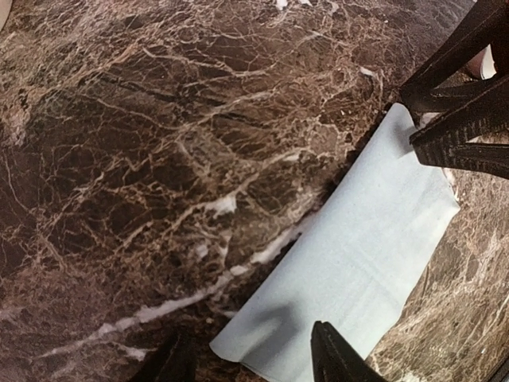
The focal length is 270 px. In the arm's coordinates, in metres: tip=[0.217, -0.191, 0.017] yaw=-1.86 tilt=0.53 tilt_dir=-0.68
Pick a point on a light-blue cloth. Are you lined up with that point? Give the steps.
Light-blue cloth: at (352, 270)
Going straight down, the gripper lands at: (251, 330)
Error right in the picture ~ 0.046 m
Error up in the picture ~ 0.021 m
Picture right, in the arm's axes = (cos(yaw), sin(yaw)) = (cos(-1.86), sin(-1.86)) = (-0.285, -0.958)
Picture up, in the arm's axes = (-sin(yaw), cos(yaw)) = (0.958, -0.285)
Move = error right * picture right + error up * picture up = 0.046 * (-0.285, -0.958) + 0.021 * (0.958, -0.285) = (0.007, -0.050) m
Goal = tip + move = (0.217, -0.191) + (0.007, -0.050) = (0.224, -0.241) m
Distance to move = sqrt(0.007**2 + (-0.050)**2) = 0.050 m
Lined up (within 0.02 m)? 0.050 >= 0.02, so no
